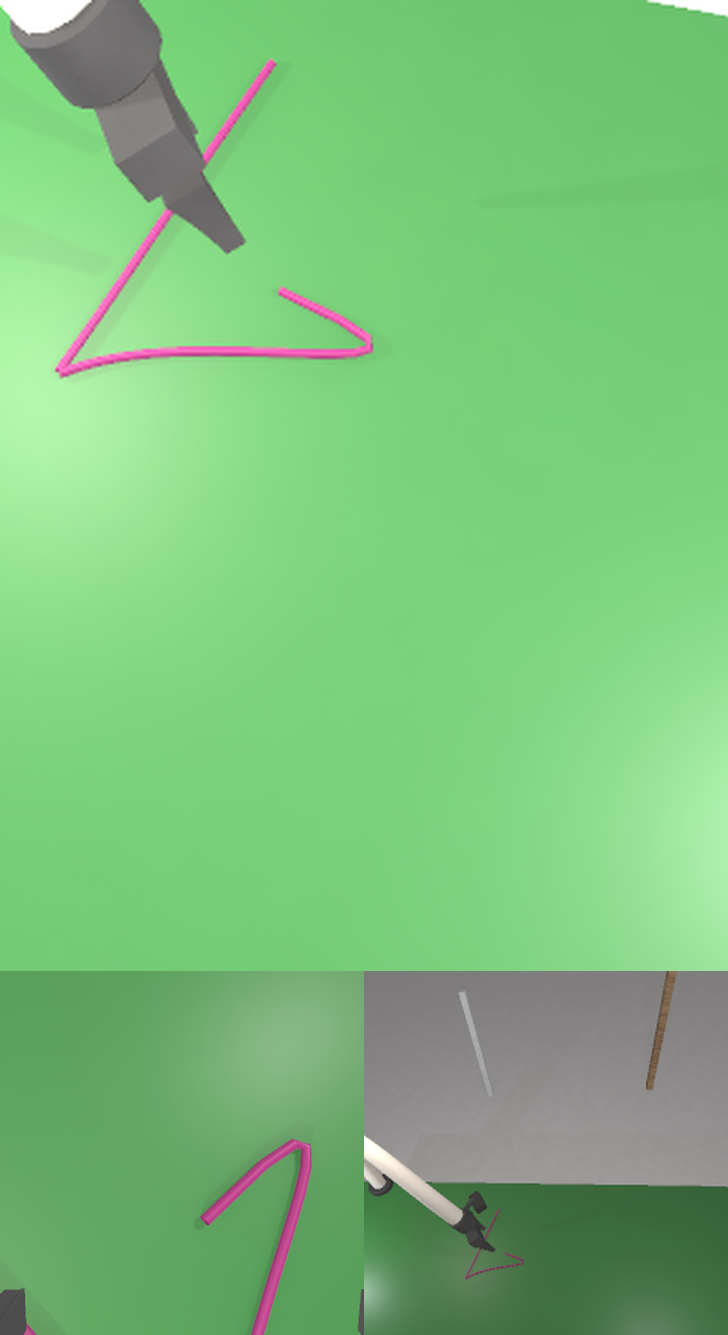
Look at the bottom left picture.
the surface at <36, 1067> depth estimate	21.1 cm
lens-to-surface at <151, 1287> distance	21.1 cm
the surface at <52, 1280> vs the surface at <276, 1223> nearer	the surface at <52, 1280>
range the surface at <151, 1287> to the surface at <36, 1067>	11.3 cm
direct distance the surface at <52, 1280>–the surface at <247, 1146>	11.3 cm
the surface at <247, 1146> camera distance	23.7 cm
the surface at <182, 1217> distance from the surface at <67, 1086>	8.1 cm
